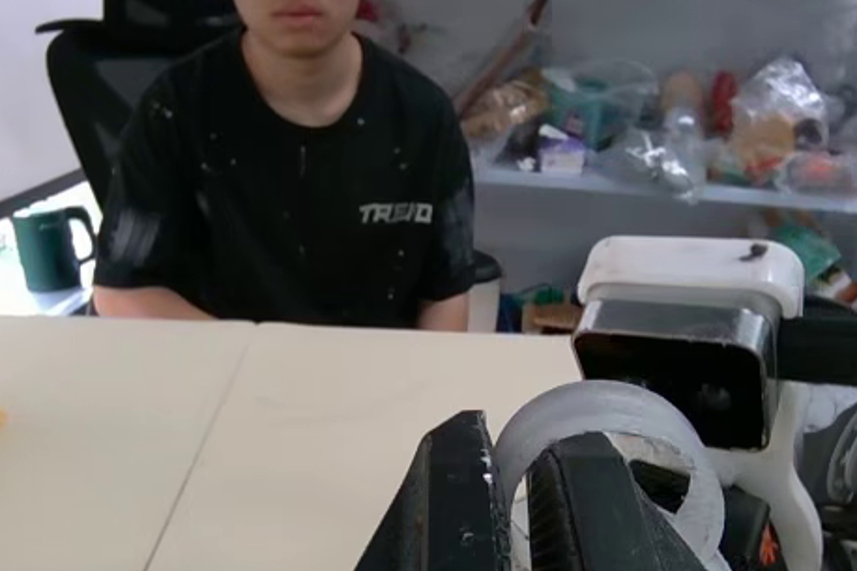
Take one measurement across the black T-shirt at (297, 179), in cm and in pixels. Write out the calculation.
Physical span ≈ 43.5 cm
Edges: (115, 171), (472, 187)
Span in pixels = √((472 - 115)² + (187 - 171)²) = 357 px
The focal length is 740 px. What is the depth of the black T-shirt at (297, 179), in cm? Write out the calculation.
Distance from the camera = focal length · physical span / span in pixels = 740 · 43.5 / 357 = 90.2 cm
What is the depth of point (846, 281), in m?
1.475
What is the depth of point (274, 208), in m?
0.885
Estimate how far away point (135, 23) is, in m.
1.051
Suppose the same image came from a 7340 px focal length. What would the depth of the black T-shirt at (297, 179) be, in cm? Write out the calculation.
Distance from the camera = focal length · physical span / span in pixels = 7340 · 43.5 / 357 = 894.4 cm
